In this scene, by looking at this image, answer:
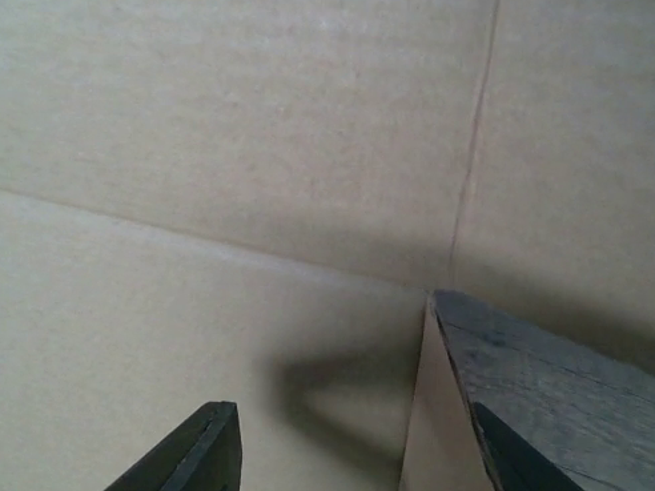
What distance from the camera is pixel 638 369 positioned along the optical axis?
230mm

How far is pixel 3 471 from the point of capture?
0.305 m

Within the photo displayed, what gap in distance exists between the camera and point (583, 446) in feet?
0.742

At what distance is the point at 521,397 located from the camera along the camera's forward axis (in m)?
0.240

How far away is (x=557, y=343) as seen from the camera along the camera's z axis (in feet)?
0.796

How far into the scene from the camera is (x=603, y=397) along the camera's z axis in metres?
0.230
